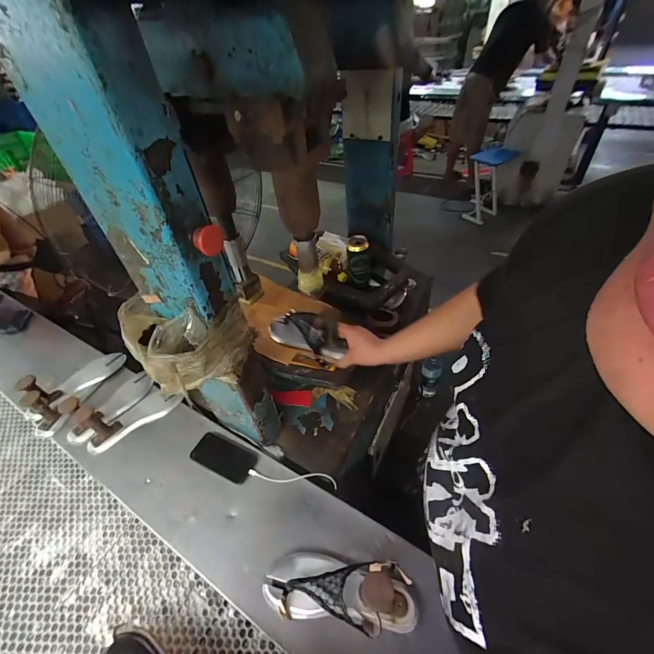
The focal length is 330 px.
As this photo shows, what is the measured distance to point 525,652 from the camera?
0.18m

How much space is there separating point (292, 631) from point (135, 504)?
1.330 feet

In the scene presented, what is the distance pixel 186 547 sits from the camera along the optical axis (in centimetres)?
64.1

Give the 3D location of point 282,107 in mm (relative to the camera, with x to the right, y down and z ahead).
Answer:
(-59, -288, 430)

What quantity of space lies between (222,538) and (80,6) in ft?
2.54

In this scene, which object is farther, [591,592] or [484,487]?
[484,487]

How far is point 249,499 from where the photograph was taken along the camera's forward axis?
2.277 feet

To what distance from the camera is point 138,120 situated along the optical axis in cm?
32.7

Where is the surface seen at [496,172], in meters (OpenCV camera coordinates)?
(1.241, -1.132, 2.411)

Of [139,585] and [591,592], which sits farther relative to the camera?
[139,585]

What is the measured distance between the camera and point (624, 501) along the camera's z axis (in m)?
0.16

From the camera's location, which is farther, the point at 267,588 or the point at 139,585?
the point at 139,585

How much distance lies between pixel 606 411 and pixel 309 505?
2.051ft

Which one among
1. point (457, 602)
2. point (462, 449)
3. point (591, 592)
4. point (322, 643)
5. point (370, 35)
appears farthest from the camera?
point (370, 35)

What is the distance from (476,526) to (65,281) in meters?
2.06

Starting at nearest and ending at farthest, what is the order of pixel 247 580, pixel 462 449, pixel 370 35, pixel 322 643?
pixel 462 449
pixel 322 643
pixel 247 580
pixel 370 35

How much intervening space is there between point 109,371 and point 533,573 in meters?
1.10

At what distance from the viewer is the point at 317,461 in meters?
0.78

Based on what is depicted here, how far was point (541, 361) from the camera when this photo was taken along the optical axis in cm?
23.2

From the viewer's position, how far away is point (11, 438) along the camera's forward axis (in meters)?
0.88

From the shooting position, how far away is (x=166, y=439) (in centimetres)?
81.3

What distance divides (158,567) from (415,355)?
651 millimetres

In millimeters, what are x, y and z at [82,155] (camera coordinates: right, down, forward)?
(-280, -196, 375)
